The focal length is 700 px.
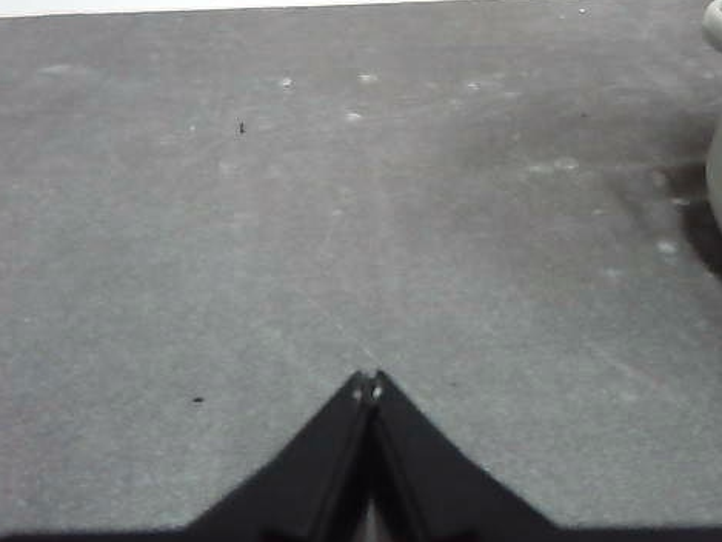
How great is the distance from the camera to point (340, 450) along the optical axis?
9.9cm

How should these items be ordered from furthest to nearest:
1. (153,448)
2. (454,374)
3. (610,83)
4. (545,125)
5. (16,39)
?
(16,39) > (610,83) > (545,125) > (454,374) > (153,448)

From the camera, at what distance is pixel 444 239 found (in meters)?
0.359

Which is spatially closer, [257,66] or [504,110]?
[504,110]

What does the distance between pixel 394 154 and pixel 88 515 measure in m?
0.275

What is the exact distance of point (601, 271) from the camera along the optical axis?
334mm

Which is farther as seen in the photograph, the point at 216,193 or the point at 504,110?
the point at 504,110

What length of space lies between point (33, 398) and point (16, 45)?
0.453 m

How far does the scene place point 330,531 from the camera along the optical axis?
0.088 m

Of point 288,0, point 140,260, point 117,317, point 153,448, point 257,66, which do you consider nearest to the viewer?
point 153,448

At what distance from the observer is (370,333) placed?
0.996 ft

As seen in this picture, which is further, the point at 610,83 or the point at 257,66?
the point at 257,66

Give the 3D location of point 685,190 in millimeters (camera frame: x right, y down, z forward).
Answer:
(183, -46, 393)

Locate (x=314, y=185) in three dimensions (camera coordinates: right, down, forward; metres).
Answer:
(-0.027, -0.050, 0.406)

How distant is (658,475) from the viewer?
0.243 m

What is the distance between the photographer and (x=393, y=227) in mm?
369

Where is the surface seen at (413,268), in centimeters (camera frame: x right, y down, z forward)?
(2.6, -0.1, 34.0)

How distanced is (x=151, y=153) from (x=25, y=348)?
6.98 inches

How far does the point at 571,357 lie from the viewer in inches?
11.37

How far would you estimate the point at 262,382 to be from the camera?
0.281m

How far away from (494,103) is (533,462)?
1.013ft

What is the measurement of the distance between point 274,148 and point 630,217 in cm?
21.7

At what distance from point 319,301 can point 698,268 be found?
0.596 ft
